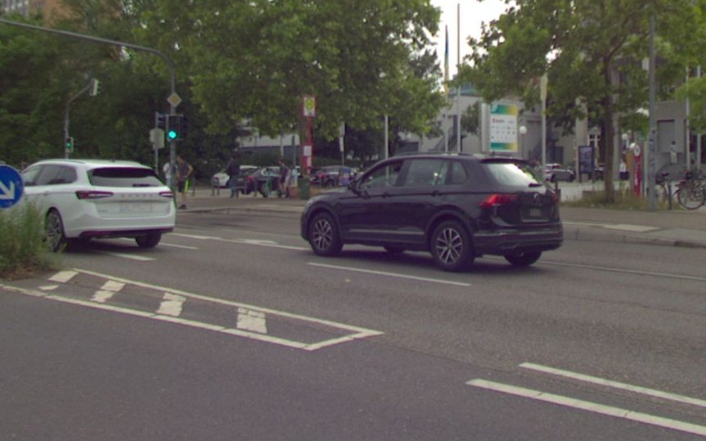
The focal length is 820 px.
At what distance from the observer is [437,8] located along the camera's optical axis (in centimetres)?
3035

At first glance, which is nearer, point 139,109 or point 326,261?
point 326,261

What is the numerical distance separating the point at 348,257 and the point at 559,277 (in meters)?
3.50

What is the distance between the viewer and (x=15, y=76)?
67.6 meters

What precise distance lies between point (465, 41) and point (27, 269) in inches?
643

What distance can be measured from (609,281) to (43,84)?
6038 centimetres

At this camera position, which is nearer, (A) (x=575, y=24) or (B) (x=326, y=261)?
(B) (x=326, y=261)

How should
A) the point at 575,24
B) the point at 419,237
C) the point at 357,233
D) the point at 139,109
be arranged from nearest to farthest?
1. the point at 419,237
2. the point at 357,233
3. the point at 575,24
4. the point at 139,109

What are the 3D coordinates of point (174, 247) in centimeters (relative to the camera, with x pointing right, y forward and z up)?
(-303, 1415, -43)

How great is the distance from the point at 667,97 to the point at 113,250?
604 inches

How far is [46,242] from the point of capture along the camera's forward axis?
10532 mm

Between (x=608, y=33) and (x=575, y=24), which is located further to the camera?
(x=608, y=33)

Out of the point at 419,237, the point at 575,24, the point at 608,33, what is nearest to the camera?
the point at 419,237

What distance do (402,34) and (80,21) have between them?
108 ft

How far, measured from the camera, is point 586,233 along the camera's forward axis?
434 inches

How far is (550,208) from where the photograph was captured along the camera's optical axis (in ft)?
34.7

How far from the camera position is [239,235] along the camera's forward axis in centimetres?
1774

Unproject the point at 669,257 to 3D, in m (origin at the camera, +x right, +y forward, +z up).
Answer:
(4.98, 12.78, -0.55)

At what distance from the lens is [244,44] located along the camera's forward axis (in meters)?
28.4

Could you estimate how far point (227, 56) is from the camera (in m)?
27.8

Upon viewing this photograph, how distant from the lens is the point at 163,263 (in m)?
11.7

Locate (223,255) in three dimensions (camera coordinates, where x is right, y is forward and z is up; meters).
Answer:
(-1.99, 12.84, -0.51)

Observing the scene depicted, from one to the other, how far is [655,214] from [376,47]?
14.0 metres
